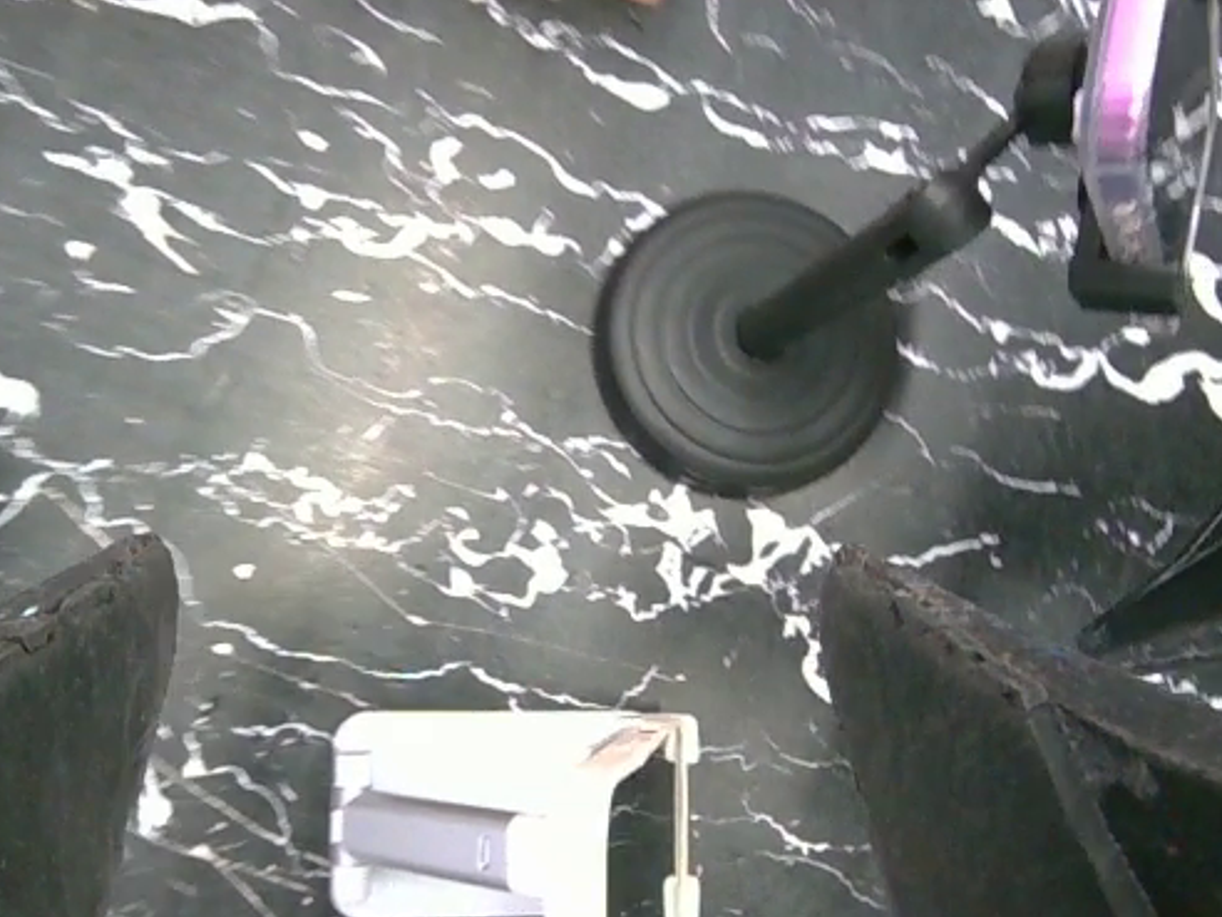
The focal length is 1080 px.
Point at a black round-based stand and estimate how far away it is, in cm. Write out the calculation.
Pixel: (746, 426)
Opposite edges: (661, 222), (826, 474)
Size in pixels = √((826 − 661)² + (474 − 222)²) = 301 px
Real size ≈ 10.7 cm
Depth = focal length × real size / size in pixels = 1080 × 10.7 / 301 = 38.4 cm
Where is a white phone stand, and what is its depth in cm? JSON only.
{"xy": [468, 828], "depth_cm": 31.0}
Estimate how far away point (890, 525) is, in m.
0.396
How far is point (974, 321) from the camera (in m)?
0.412
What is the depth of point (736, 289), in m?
0.382
